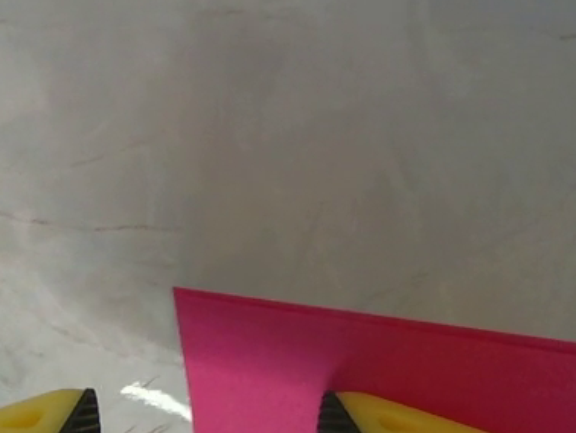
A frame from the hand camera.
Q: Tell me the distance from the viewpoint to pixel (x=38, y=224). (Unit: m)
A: 0.104 m
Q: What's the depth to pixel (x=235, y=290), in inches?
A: 3.7 in
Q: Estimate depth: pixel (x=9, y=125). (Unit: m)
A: 0.097 m
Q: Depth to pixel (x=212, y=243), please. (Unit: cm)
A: 9.2 cm
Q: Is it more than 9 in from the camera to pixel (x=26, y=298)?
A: no
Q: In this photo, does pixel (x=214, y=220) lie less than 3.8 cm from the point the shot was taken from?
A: no
